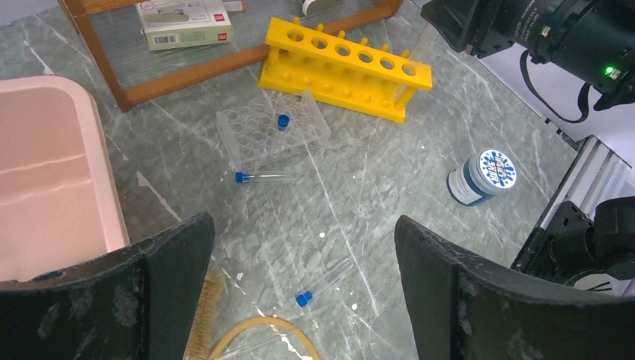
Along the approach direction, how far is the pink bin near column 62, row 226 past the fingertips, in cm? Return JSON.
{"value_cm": 9.6}
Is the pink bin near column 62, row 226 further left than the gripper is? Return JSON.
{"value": true}
